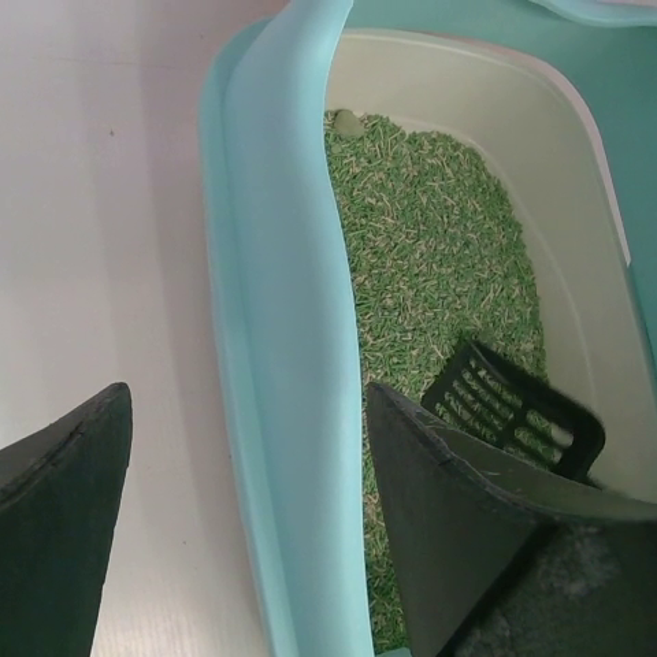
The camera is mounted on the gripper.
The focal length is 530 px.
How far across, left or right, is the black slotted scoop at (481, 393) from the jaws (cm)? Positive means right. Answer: +17.7
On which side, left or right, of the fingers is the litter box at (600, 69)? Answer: right
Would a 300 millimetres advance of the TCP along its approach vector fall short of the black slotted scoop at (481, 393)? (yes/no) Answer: no
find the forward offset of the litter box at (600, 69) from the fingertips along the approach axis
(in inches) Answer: 11.6
